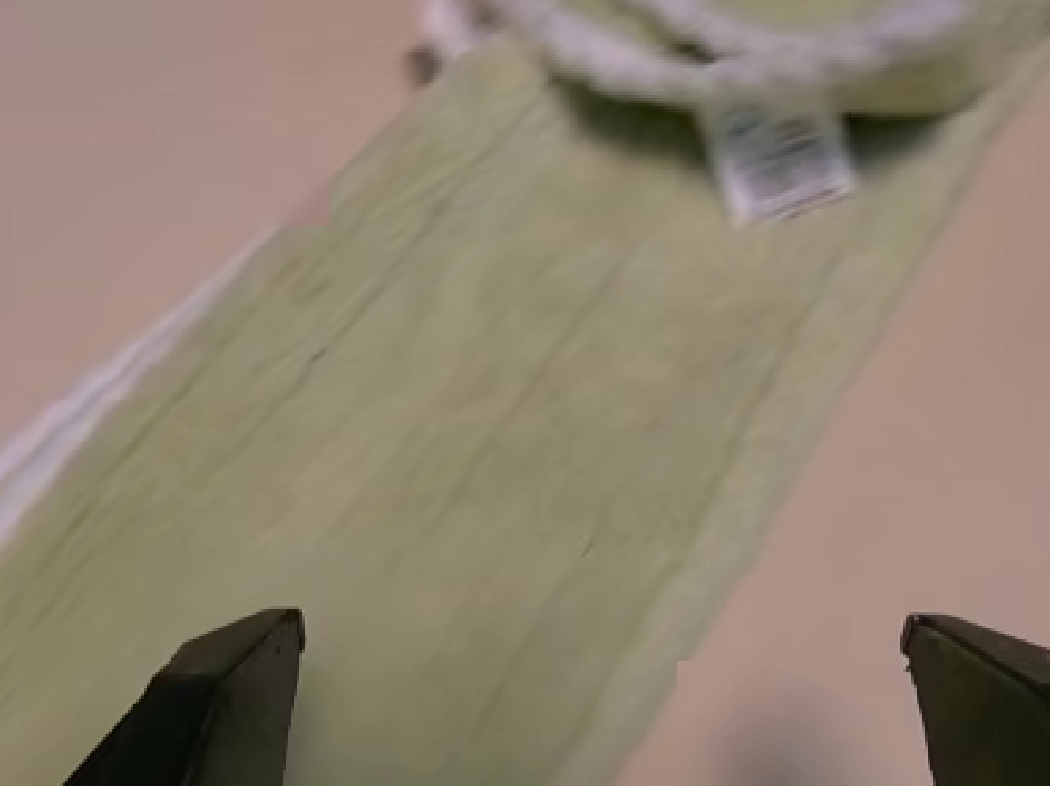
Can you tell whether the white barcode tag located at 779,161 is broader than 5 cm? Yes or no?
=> No
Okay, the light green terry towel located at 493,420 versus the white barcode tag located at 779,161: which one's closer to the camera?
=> The light green terry towel
